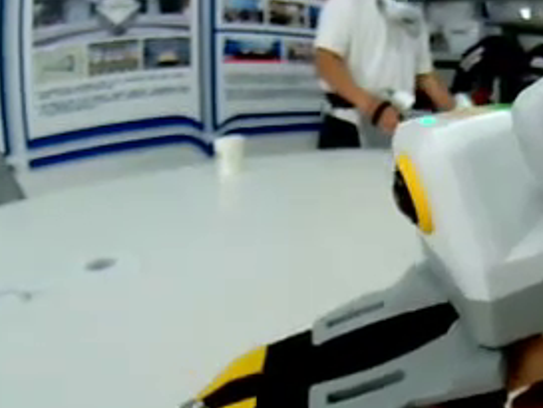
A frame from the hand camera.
How much further from the camera does the spot at (183, 112) appear to be than the spot at (98, 48), in centimetres? Answer: 33.5 centimeters
Could you estimate how far the spot at (265, 178) is from the camera, in centimetres? Answer: 93.6 centimeters
At what distance from the camera does the spot at (207, 110) appear, in centimetres? Answer: 233.4 centimeters
Checking: how far is the spot at (488, 387) from my camera right now, in centimetres? Answer: 10.0 centimeters
The spot at (279, 333) or the spot at (213, 235): which one is farther away from the camera? Answer: The spot at (213, 235)
